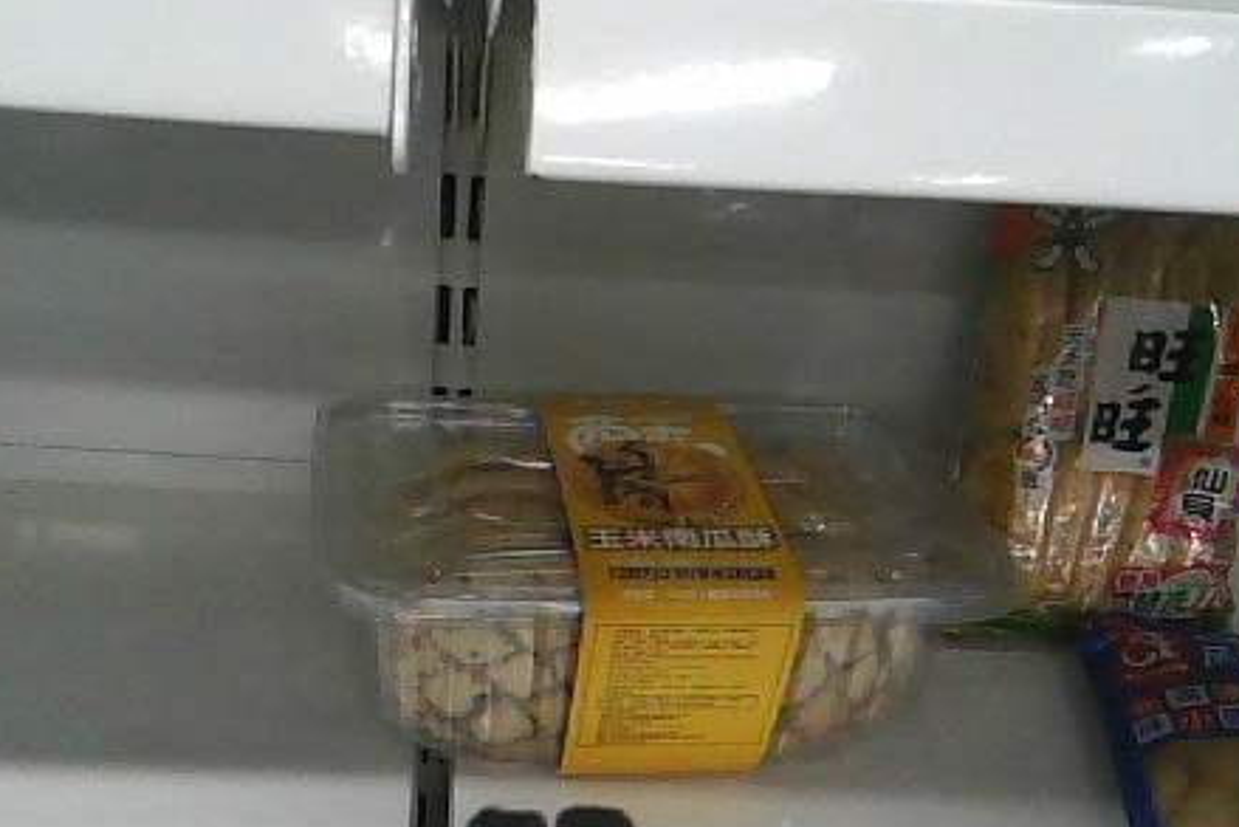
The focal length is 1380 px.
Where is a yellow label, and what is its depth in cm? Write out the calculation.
Pixel: (690, 577)
Edges: (583, 587), (800, 575)
Span in pixels = √((800 - 583)² + (587 - 575)²) = 217 px
True span ≈ 7.2 cm
Depth = focal length × true span / span in pixels = 1380 × 7.2 / 217 = 45.8 cm
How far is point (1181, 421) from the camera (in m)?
0.574
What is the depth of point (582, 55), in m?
0.202
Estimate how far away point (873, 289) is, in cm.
61.8
